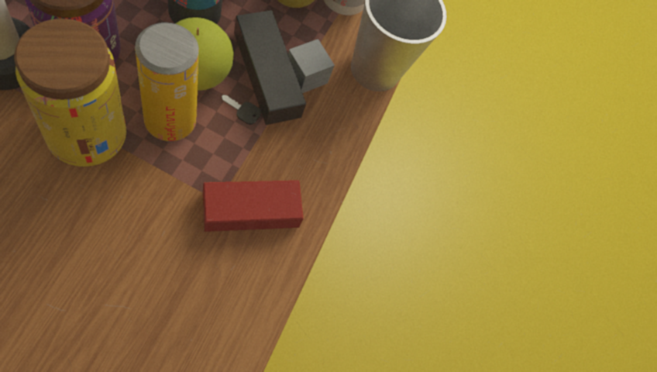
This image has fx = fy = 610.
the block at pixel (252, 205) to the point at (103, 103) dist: 16.6 cm
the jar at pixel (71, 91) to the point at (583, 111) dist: 178.4 cm
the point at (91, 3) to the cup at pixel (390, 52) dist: 29.0 cm
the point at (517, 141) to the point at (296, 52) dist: 132.1 cm
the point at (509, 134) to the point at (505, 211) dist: 25.7 cm
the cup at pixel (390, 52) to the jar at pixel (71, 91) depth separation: 14.6 cm
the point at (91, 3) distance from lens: 55.4 cm
